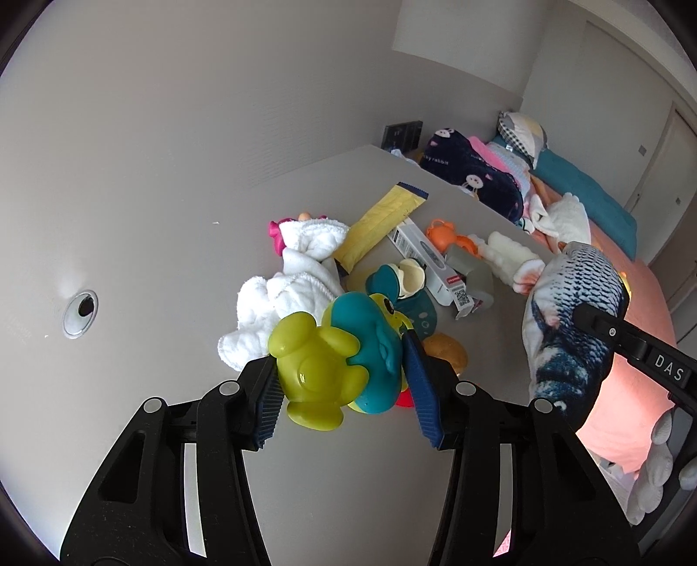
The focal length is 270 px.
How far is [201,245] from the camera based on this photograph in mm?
279

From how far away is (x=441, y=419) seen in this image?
0.068 meters

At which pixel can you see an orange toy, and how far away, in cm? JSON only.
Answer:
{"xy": [442, 233], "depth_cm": 31.2}

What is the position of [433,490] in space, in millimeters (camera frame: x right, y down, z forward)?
(66, 167, 154)

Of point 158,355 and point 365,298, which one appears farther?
point 158,355

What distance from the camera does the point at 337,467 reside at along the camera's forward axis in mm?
162

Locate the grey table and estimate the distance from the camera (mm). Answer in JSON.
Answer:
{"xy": [174, 196], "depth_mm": 272}

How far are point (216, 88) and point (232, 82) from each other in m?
0.022

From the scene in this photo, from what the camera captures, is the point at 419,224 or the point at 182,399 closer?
the point at 182,399

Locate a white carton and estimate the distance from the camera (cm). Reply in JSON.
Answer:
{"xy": [431, 261], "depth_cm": 27.7}

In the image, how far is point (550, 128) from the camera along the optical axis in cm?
186.3

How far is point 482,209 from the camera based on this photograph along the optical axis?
42.8cm

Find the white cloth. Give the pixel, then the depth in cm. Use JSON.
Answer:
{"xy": [288, 296], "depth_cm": 20.0}

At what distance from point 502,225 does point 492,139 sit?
161.1cm

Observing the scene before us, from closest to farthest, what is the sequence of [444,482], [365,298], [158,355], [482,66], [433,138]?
[365,298]
[444,482]
[158,355]
[433,138]
[482,66]

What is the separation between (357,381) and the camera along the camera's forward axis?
9.5 centimetres

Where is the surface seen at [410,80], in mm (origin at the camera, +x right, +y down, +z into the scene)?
(137, -443, 474)

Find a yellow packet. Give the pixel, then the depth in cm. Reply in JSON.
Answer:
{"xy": [384, 222], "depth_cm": 29.4}

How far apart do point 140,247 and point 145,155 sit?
0.117m

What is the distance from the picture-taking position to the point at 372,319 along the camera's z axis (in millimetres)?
108

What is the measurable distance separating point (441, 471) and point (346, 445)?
0.267 ft

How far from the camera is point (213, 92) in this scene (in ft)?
0.733
